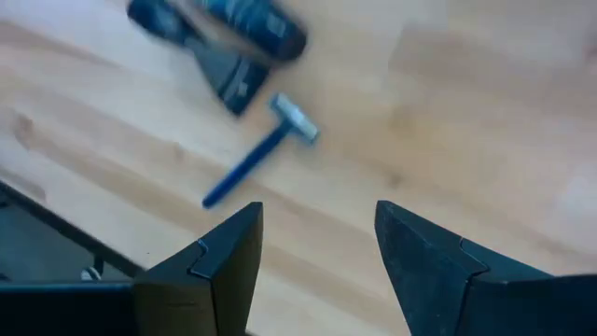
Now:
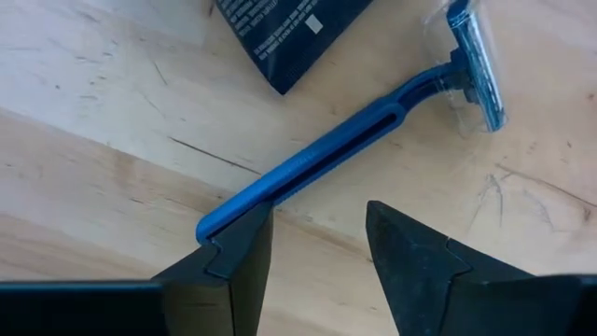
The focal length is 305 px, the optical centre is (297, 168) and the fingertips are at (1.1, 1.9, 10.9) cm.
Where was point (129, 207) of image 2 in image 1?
[182, 172]
